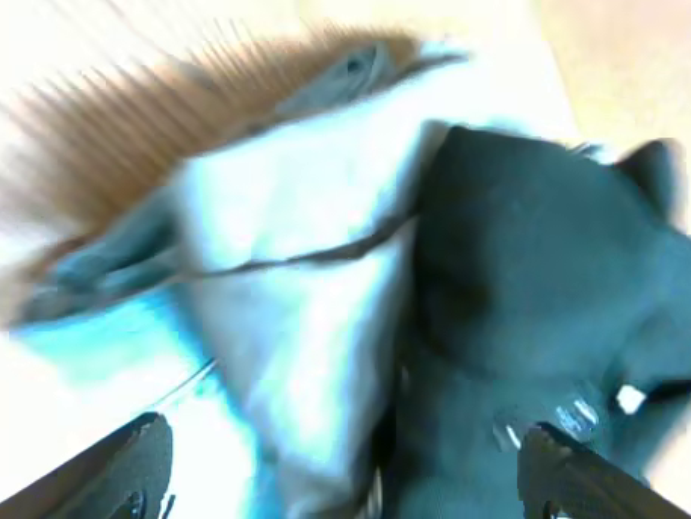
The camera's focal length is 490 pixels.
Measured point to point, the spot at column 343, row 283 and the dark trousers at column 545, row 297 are 2.5 inches apart.
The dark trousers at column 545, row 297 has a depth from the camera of 6.0 inches.
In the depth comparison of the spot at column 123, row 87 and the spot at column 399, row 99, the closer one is the spot at column 399, row 99.
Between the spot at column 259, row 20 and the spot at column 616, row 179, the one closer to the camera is the spot at column 616, row 179.
